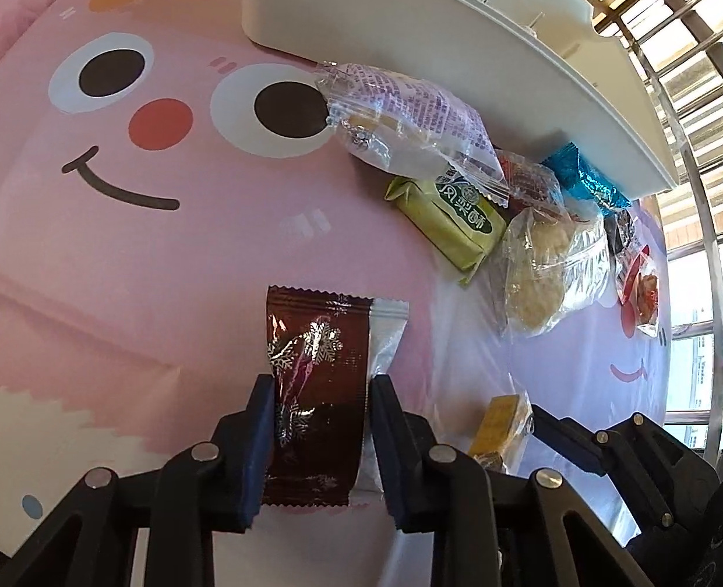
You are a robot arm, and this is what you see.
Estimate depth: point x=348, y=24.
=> Roughly 14.5 centimetres from the viewpoint.
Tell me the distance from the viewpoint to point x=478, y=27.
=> Around 12.8 centimetres.
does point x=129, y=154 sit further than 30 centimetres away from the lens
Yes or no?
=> no
